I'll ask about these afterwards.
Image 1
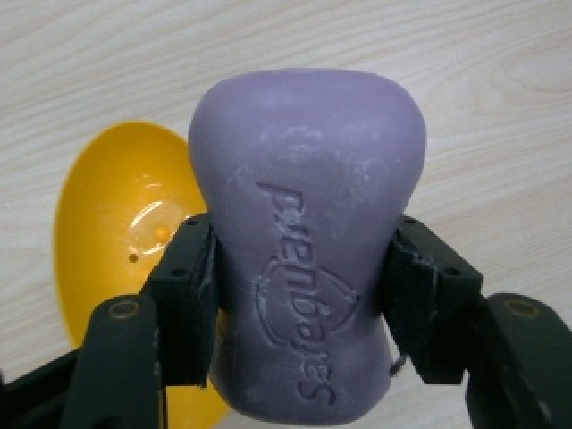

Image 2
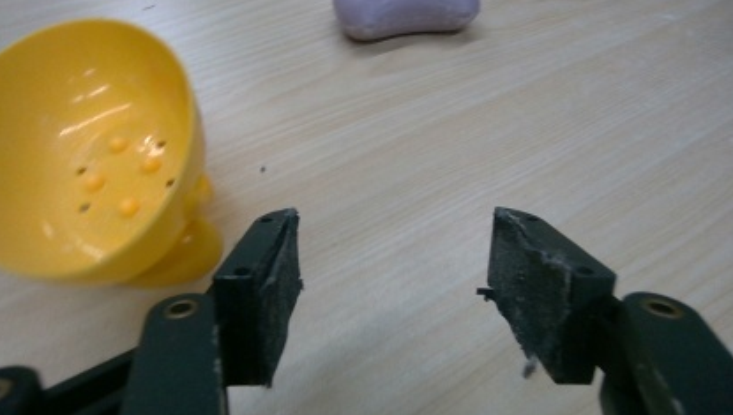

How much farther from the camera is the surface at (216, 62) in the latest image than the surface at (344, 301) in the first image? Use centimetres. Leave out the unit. 17.4
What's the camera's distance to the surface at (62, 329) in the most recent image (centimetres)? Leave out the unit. 13.8
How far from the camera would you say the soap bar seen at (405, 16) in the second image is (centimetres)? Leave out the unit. 27.4
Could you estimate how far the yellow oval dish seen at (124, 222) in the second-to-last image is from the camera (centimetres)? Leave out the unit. 17.5
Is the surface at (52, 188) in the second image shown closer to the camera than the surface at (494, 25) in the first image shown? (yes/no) yes
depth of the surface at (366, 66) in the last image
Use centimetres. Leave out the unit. 26.5
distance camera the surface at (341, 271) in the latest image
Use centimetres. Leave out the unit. 16.2
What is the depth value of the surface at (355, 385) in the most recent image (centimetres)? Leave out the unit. 13.4
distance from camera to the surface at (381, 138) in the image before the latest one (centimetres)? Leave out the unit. 7.4
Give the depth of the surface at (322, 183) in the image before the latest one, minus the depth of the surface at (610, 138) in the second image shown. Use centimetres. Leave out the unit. -16.0
